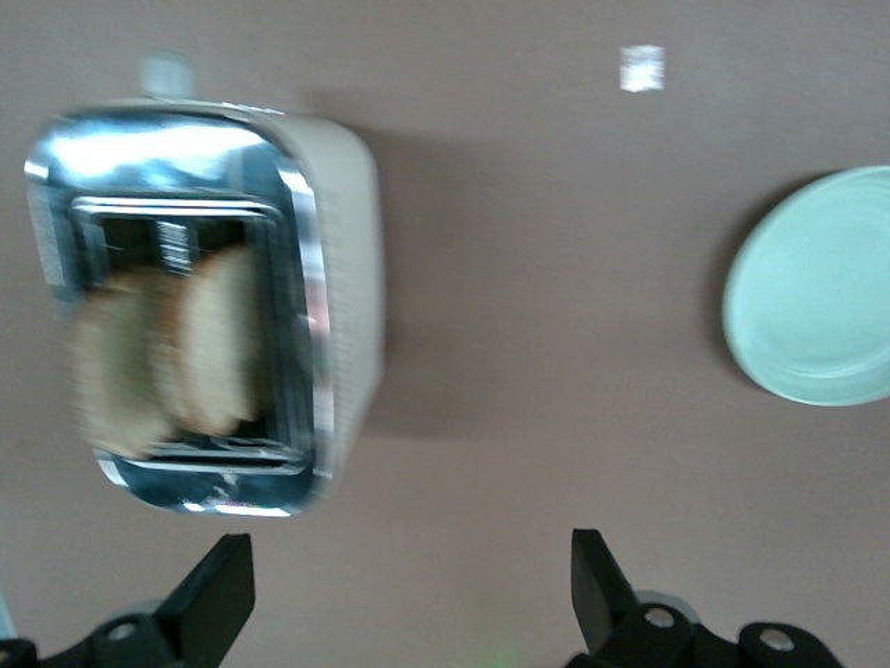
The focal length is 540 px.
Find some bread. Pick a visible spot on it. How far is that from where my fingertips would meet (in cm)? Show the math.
Where the fingertips would meet: at (416, 543), depth ≈ 16.4 cm
Bread: at (121, 418), depth ≈ 28.9 cm
Forward = object depth − fingertip depth = 28.9 − 16.4 = 12.5 cm
Right of the fingertips ≈ -16.7 cm
Down from the fingertips ≈ -2.0 cm
Total distance = √(forward² + right² + down²) = √(12.5² + (-16.7)² + (-2.0)²) = 21.0 cm
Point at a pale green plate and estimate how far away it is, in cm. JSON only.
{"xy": [808, 285], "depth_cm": 44.4}
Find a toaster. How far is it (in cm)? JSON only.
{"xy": [141, 181], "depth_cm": 27.3}
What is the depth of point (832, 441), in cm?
50.0
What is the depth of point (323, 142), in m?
0.327
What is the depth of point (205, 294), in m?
0.279
